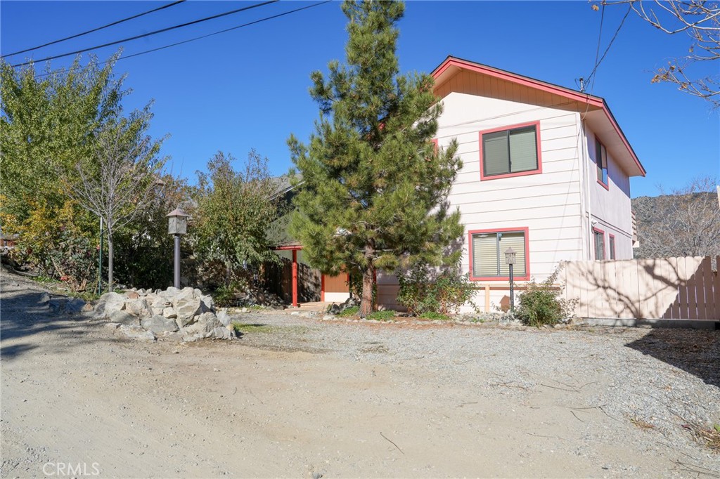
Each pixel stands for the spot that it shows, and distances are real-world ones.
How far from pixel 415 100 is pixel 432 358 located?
679 centimetres

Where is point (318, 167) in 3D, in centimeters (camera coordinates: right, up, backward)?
(-102, 175, -1195)

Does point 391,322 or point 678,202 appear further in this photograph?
point 678,202

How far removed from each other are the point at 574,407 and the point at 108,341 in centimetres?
621

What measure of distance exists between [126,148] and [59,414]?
11095 millimetres

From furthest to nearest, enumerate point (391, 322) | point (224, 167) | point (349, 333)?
1. point (224, 167)
2. point (391, 322)
3. point (349, 333)

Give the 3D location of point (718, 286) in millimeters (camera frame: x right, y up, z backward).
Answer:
(7451, -971, -10188)

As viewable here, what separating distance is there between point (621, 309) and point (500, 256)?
3.10 metres

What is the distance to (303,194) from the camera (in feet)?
39.8

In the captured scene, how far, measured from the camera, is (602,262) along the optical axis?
1147 cm

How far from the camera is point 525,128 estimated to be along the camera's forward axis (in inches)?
509

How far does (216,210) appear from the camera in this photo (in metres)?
15.5

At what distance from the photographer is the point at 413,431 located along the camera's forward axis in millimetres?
4270

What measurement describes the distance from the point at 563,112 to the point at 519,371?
8.46 metres

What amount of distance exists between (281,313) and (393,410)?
10381mm

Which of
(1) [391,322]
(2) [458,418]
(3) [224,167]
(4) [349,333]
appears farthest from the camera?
(3) [224,167]

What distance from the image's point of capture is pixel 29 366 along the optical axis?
5.66m

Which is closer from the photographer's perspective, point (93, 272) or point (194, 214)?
point (93, 272)

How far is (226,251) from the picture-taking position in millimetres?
16078

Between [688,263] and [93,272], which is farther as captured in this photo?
[93,272]

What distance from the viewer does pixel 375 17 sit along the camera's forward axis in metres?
12.0

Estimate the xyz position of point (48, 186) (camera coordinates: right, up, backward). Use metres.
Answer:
(-7.94, 1.35, -12.50)

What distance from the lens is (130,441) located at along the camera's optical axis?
12.8ft
